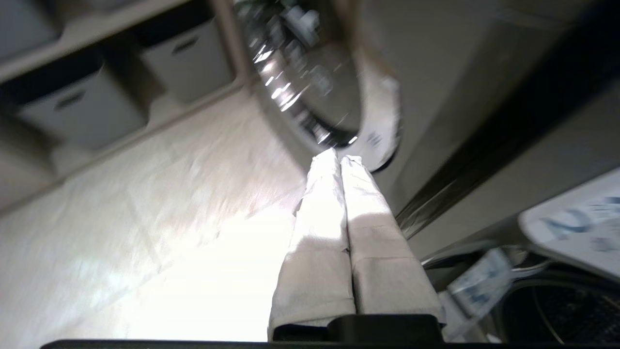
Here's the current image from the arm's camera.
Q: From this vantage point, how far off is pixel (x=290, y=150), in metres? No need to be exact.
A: 1.12
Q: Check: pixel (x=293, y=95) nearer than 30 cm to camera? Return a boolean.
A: False
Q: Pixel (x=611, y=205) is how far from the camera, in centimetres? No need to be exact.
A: 23
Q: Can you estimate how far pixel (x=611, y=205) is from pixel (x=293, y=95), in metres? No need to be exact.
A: 0.56
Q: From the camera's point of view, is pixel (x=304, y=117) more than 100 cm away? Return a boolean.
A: False
